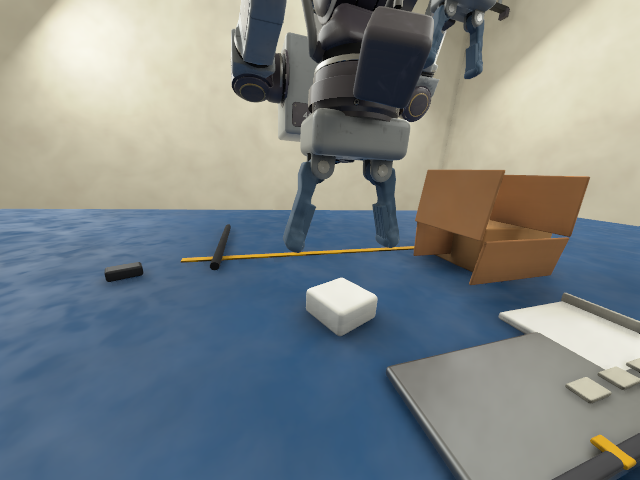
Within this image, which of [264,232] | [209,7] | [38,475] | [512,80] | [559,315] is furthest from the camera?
[512,80]

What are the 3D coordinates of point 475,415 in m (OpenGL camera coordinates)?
(0.086, -0.097, -0.124)

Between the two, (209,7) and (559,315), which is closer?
(559,315)

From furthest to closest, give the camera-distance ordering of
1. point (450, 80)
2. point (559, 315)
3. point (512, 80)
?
point (450, 80)
point (512, 80)
point (559, 315)

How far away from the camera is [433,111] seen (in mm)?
2641

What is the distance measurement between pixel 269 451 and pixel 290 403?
25 millimetres

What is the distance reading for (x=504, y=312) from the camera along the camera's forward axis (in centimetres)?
22.4

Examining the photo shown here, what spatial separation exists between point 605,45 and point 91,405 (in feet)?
9.560

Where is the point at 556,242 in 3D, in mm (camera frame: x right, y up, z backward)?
(294, -3, -280)

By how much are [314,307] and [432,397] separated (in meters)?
0.108

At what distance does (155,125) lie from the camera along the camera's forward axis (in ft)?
6.330

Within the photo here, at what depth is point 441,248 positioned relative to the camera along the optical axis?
1.194 feet

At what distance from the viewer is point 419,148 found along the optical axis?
8.944 feet

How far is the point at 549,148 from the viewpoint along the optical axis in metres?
1.860

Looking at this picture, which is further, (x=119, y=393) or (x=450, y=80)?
(x=450, y=80)

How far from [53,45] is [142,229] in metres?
2.388

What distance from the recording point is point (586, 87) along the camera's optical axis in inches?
64.81

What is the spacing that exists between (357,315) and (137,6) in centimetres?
275.1

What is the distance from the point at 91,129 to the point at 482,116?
3.629m

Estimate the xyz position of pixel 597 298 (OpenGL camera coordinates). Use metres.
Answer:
(0.345, -0.073, -0.280)

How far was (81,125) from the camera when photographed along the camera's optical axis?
1.794m

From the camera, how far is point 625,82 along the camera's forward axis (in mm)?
1477
